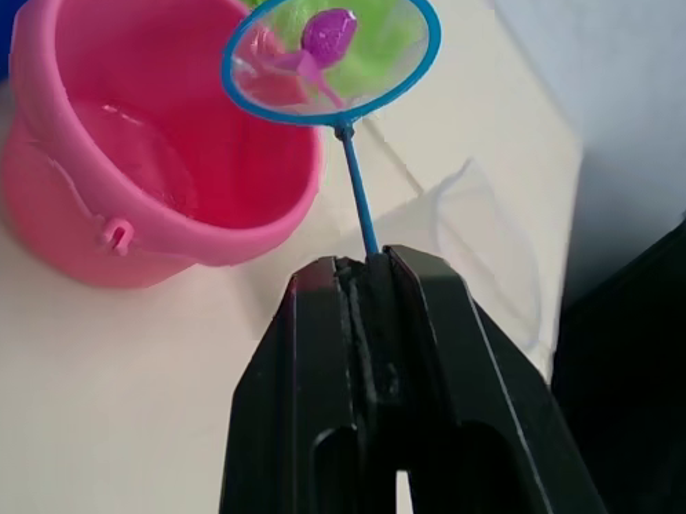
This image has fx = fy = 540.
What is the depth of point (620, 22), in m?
0.682
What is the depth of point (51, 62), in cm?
16.5
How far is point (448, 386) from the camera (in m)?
0.061
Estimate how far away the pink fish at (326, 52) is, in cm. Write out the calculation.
Actual size ≈ 2.7 cm
Edge pixels: (309, 81), (352, 12)
Size in the image = √((352 − 309)² + (81 − 12)²) = 81 px
Distance from the camera = focal length × actual size ÷ size in the image = 540 × 2.7 ÷ 81 = 18.0 cm
